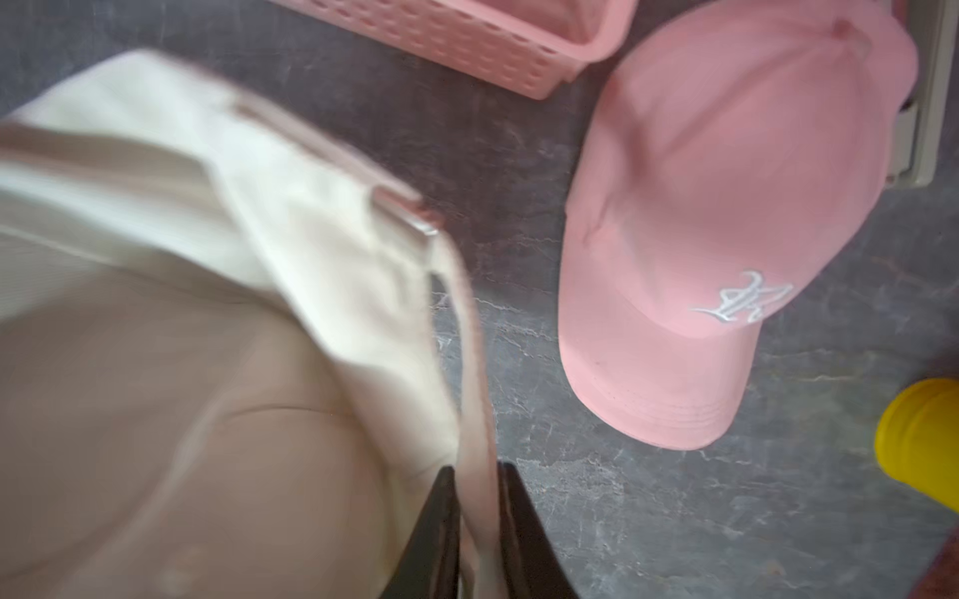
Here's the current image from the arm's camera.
Is 0.4 m more than the distance from the fingertips to the pink cap at (725, 207)? Yes or no? Yes.
